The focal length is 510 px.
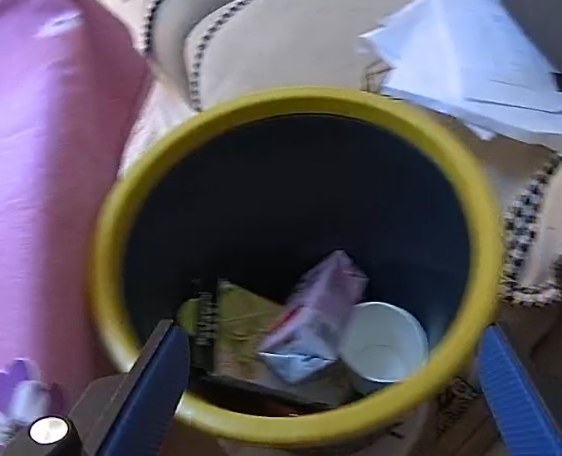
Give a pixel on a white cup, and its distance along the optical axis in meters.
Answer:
(383,344), 0.398 meters

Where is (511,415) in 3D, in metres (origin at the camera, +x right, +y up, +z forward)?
(0.045, -0.038, 0.090)

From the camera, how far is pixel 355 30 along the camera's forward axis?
694 mm

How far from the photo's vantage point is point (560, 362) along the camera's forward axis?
21.12 inches

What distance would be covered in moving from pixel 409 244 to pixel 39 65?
1.016 feet

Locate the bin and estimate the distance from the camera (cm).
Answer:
(139,191), 31.3 cm

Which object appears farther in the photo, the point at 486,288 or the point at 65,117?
the point at 65,117

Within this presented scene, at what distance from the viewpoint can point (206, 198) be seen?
14.33 inches

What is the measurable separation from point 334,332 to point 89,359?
0.660 feet

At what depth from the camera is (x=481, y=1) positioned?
573mm

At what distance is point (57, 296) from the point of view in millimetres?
231

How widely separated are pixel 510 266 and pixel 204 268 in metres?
0.313

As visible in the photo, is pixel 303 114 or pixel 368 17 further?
pixel 368 17

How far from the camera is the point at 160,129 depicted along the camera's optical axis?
3.398 feet

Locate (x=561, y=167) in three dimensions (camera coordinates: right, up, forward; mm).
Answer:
(281, 59, 455)

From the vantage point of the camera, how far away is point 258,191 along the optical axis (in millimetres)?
385

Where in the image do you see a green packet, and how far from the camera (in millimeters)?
(238,323), 378 millimeters

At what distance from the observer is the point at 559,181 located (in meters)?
0.422

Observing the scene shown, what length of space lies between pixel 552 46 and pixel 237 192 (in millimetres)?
384

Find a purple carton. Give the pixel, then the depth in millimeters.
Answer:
(317, 315), 378 millimeters
